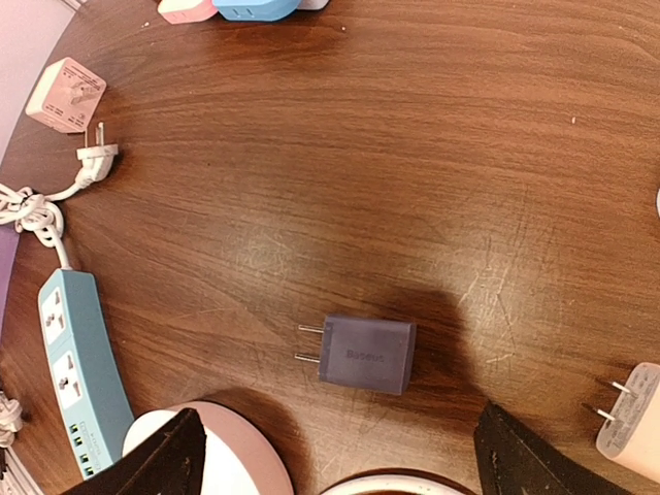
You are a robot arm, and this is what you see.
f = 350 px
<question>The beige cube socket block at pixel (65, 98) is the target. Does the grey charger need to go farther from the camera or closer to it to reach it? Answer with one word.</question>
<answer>farther</answer>
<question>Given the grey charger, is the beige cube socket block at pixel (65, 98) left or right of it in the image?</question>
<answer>left</answer>
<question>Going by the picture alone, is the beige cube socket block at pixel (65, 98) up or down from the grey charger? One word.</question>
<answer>up</answer>
